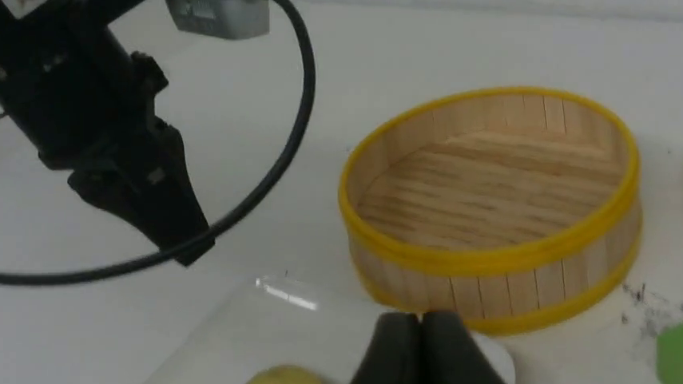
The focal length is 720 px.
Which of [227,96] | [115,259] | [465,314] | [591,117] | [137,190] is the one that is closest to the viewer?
[137,190]

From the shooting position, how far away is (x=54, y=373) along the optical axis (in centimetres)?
56.0

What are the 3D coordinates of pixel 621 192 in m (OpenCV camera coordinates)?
(0.180, 0.000, 0.458)

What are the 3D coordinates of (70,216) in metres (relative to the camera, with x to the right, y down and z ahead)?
(-0.274, 0.025, 0.759)

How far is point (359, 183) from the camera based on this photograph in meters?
0.56

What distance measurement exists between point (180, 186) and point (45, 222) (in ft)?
1.47

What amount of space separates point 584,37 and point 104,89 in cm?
61.9

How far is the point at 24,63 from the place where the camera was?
12.48 inches

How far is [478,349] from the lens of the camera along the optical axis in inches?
3.92

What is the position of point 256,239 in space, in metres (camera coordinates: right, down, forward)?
(-0.074, 0.042, 0.641)

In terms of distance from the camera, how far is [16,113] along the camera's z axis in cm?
33.2

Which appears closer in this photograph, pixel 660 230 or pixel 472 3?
pixel 660 230

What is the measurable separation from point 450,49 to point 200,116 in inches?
12.26

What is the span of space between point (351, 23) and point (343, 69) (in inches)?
5.79

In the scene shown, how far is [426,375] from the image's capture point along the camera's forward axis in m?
0.09

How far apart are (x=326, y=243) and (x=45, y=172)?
41.8 centimetres

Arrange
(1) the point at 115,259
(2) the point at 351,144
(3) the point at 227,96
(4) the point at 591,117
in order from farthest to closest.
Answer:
(3) the point at 227,96, (2) the point at 351,144, (1) the point at 115,259, (4) the point at 591,117

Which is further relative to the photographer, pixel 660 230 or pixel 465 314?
pixel 660 230

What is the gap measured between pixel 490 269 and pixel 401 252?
2.35 inches

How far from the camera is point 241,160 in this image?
76.8cm

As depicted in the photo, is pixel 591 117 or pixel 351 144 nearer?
pixel 591 117

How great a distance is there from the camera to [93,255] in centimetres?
68.5

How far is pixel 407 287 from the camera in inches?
19.08
